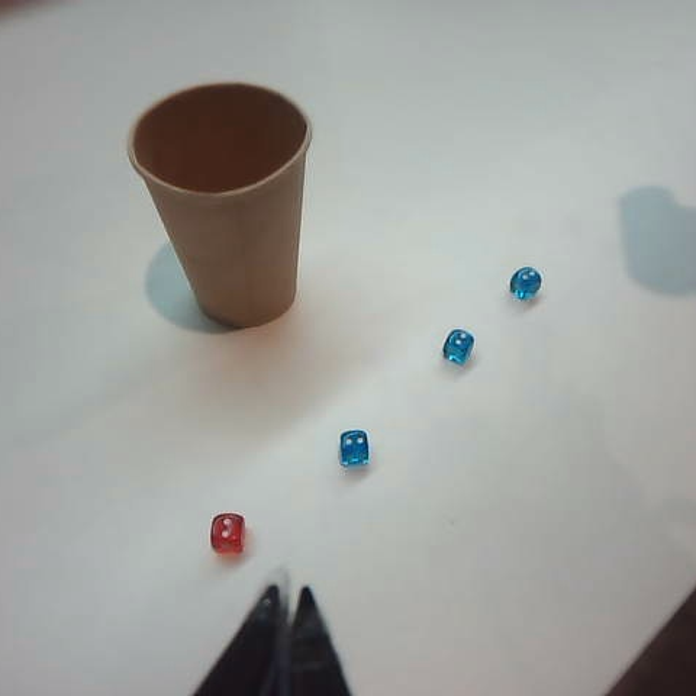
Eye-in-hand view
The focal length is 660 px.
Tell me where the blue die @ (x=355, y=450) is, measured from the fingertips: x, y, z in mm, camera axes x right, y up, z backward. (12, -4, -180)
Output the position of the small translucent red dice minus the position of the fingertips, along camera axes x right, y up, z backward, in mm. (-38, -33, -156)
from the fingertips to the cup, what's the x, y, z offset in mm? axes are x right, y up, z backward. (-52, 129, -209)
